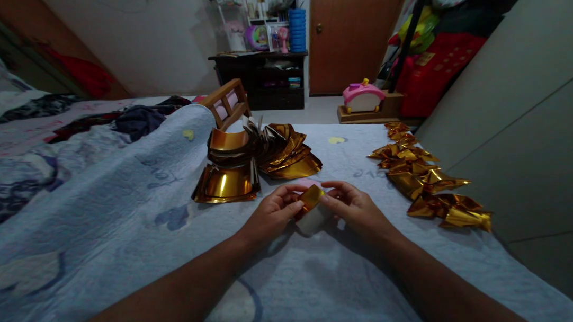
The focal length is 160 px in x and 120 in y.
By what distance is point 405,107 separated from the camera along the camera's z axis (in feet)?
3.222

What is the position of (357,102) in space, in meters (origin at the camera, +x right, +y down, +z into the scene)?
(0.439, -0.483, 0.969)

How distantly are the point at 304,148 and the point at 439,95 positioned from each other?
958 mm

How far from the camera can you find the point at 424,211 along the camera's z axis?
0.962 feet

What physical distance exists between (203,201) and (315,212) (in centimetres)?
22.1

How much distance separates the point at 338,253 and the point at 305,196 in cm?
12.8

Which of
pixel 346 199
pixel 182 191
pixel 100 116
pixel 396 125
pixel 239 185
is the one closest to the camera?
pixel 346 199

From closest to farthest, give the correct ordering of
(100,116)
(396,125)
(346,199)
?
(346,199) → (396,125) → (100,116)

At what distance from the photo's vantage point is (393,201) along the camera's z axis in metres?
0.336

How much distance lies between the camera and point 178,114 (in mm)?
559

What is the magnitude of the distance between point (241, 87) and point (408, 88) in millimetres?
1000

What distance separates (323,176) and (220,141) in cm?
28.6

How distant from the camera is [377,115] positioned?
3.504ft

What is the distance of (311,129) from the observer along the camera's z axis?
0.581 metres

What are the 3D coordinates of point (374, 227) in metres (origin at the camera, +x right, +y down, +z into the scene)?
(0.117, 0.116, 0.219)

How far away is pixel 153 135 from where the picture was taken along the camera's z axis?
0.460m

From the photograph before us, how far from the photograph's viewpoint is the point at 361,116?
1.082 m

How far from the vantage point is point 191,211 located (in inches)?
14.10

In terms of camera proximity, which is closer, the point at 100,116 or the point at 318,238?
the point at 318,238

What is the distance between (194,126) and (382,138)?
62.9 cm

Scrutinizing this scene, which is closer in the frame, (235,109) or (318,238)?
(318,238)

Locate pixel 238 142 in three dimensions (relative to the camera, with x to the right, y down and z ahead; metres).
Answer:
(-0.121, -0.064, 0.424)

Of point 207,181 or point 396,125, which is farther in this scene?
point 396,125
